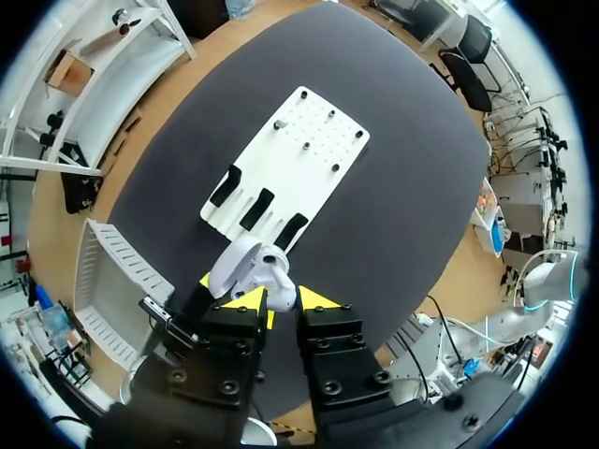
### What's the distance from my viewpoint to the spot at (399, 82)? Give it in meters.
Somewhere near 0.321 metres.

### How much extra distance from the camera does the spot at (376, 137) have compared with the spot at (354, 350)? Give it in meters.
0.264 metres.

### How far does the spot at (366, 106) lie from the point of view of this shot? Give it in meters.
Approximately 0.321 metres.

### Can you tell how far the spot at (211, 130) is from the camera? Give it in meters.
About 0.313 metres.

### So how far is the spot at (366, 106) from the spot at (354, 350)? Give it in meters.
0.397 metres or so.

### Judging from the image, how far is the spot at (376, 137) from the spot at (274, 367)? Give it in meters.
My estimate is 0.515 metres.

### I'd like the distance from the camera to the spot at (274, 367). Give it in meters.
The spot at (274, 367) sits about 0.340 metres away.

